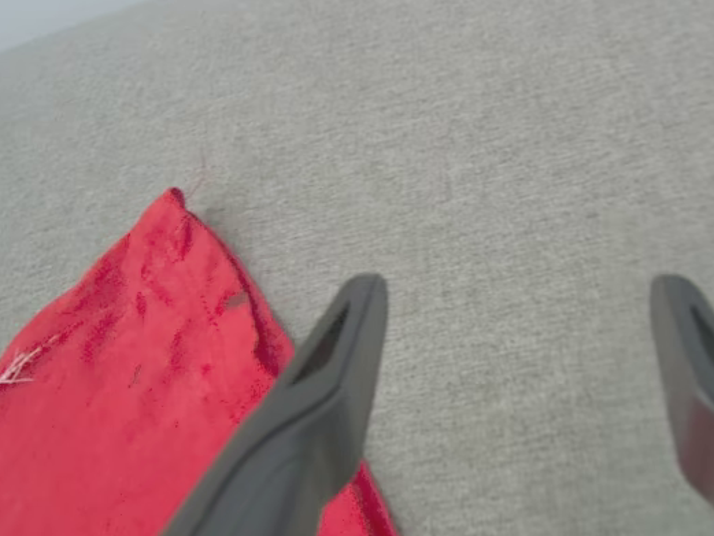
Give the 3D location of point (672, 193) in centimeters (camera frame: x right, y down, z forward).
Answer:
(9.6, -2.3, 19.3)

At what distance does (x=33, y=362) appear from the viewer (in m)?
0.261

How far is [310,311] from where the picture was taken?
0.224m

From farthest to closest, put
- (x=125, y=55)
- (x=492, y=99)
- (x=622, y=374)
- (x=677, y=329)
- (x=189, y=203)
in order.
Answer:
(x=125, y=55) > (x=189, y=203) > (x=492, y=99) > (x=622, y=374) > (x=677, y=329)

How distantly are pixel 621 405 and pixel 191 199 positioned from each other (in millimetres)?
187

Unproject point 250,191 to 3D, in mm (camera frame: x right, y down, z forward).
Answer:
(-39, -30, 271)

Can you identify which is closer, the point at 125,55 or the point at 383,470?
the point at 383,470

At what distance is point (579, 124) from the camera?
0.729 feet

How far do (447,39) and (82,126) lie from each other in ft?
0.607

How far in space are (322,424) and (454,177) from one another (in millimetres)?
158

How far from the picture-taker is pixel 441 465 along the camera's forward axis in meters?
0.180

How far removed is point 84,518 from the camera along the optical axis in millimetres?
216

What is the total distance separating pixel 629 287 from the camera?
18.2 centimetres

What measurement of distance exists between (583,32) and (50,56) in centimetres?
32.4

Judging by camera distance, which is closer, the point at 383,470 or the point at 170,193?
the point at 383,470

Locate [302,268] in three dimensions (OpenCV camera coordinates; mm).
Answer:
(-18, 0, 237)

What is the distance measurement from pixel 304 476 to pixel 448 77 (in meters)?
0.212

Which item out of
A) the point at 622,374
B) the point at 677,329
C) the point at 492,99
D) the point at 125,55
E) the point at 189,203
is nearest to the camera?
the point at 677,329

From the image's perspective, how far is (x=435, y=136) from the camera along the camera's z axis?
247mm

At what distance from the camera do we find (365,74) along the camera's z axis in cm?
28.6

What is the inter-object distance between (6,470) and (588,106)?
0.226 metres

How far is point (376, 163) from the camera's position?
251 mm

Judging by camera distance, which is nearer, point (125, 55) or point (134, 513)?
point (134, 513)
